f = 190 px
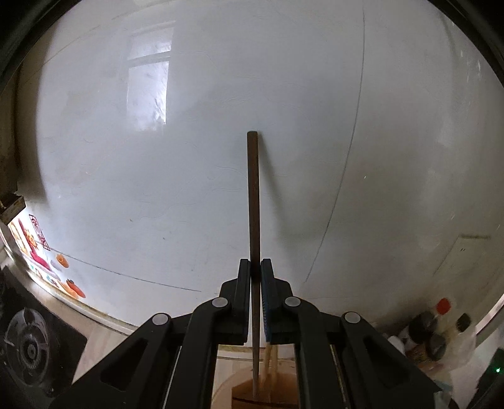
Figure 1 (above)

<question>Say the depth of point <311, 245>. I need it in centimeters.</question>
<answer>It's roughly 16.2 centimetres from the lens.</answer>
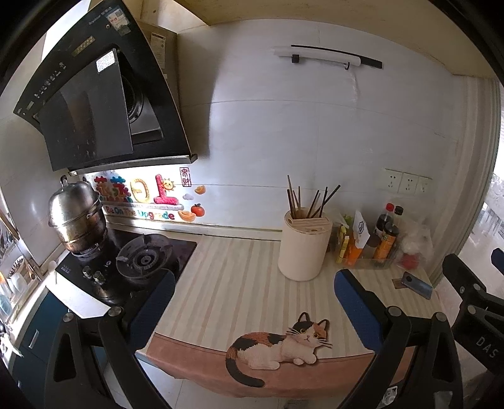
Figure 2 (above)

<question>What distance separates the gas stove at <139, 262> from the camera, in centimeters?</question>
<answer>58.0 centimetres from the camera.</answer>
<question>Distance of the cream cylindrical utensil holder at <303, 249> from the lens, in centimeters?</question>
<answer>49.2 centimetres or so.</answer>
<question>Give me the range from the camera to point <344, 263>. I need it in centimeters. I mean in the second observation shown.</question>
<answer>The depth is 58.8 centimetres.</answer>
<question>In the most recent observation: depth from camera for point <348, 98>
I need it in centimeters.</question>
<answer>43.3 centimetres from the camera.</answer>
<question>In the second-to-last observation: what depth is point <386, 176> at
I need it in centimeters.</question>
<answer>I'd estimate 12.5 centimetres.</answer>
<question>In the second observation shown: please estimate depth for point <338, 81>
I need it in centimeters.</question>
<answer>The camera is 41.1 centimetres from point <338, 81>.</answer>
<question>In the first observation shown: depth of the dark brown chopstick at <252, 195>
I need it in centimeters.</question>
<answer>Around 11.5 centimetres.</answer>
